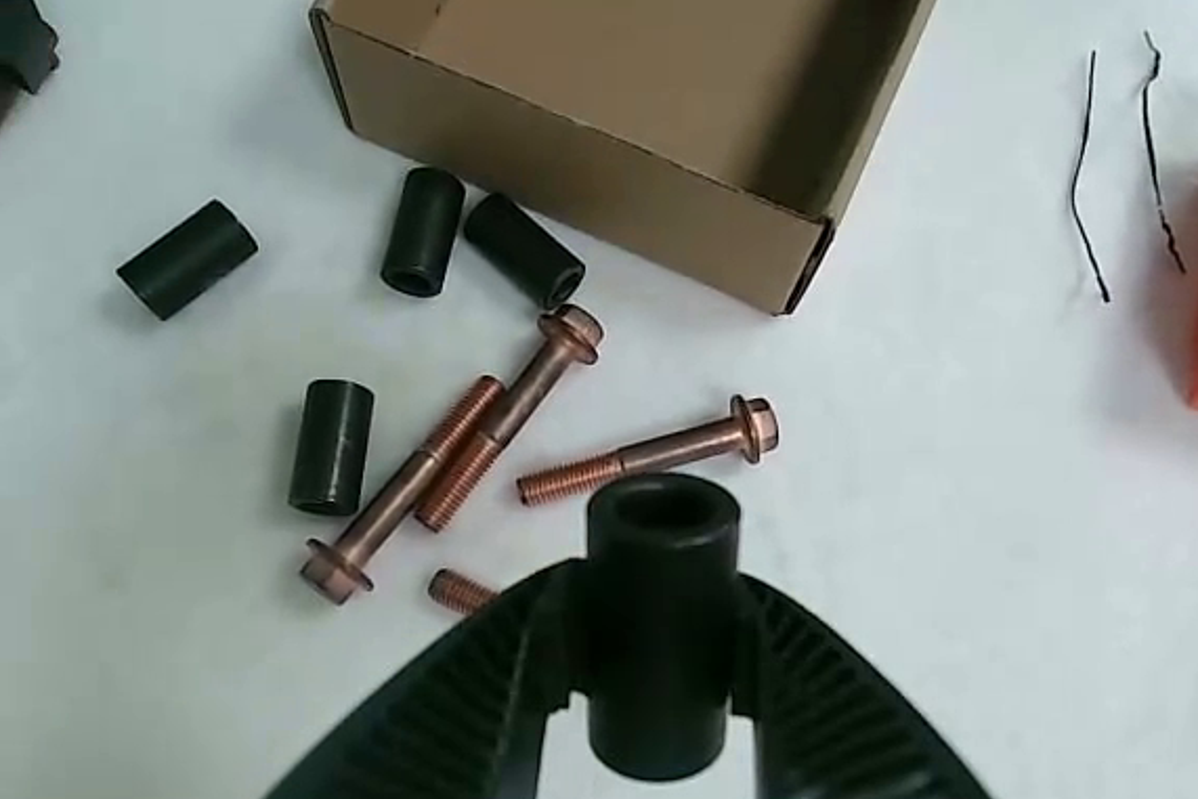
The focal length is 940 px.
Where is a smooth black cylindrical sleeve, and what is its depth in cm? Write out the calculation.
Pixel: (336, 418)
Endpoints: (321, 515), (341, 380)
Apparent size = √((341 - 321)² + (515 - 380)²) = 136 px
True size ≈ 3.6 cm
Depth = focal length × true size / apparent size = 940 × 3.6 / 136 = 24.9 cm
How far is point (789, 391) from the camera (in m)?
0.285
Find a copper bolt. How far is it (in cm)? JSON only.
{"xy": [330, 571], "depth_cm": 23.8}
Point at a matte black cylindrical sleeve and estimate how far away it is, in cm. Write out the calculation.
Pixel: (173, 271)
Endpoints: (139, 296), (239, 222)
Apparent size = √((239 - 139)² + (296 - 222)²) = 124 px
True size ≈ 3.3 cm
Depth = focal length × true size / apparent size = 940 × 3.3 / 124 = 25.0 cm
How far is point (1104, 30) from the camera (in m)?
0.341
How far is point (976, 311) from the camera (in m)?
0.301
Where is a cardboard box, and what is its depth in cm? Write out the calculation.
Pixel: (685, 110)
Endpoints: (361, 135), (875, 135)
Apparent size = 875 - 361 = 514 px
True size ≈ 15.3 cm
Depth = focal length × true size / apparent size = 940 × 15.3 / 514 = 28.0 cm
